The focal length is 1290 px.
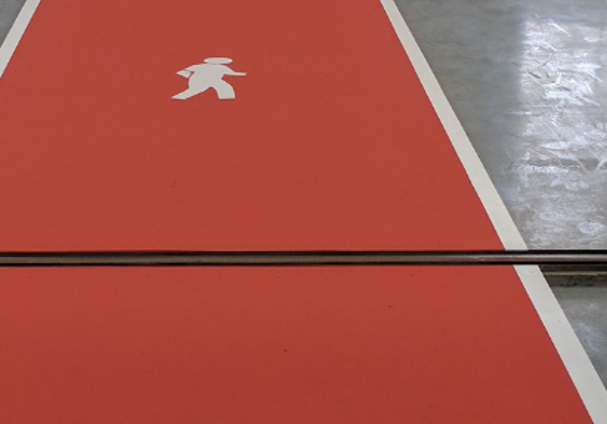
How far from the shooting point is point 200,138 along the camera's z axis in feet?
20.8

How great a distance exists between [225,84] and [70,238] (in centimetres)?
213

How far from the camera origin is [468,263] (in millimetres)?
5143

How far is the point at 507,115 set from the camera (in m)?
6.89

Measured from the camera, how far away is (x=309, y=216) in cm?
549

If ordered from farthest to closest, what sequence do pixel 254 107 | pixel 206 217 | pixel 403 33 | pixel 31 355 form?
pixel 403 33, pixel 254 107, pixel 206 217, pixel 31 355

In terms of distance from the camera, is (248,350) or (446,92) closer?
(248,350)

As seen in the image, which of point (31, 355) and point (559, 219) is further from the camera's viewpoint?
point (559, 219)

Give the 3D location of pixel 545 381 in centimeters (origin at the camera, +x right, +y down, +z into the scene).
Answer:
(80, 56, 432)

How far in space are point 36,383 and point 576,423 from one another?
1729 mm

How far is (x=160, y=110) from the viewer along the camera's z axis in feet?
22.1

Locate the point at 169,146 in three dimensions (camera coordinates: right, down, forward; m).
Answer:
(-0.65, -0.31, 6.22)

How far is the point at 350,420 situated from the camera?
13.2 ft

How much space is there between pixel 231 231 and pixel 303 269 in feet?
1.45

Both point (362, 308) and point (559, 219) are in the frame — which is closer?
point (362, 308)

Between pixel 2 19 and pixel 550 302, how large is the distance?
488cm

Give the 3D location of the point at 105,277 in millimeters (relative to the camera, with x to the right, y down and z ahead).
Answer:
(-758, 248, 4914)

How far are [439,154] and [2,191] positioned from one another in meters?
2.08

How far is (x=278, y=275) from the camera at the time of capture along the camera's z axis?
4975 millimetres

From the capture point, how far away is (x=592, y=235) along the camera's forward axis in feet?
17.9

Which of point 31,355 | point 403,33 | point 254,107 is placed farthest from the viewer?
point 403,33

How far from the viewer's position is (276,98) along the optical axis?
22.8 feet

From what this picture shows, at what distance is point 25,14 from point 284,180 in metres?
3.45
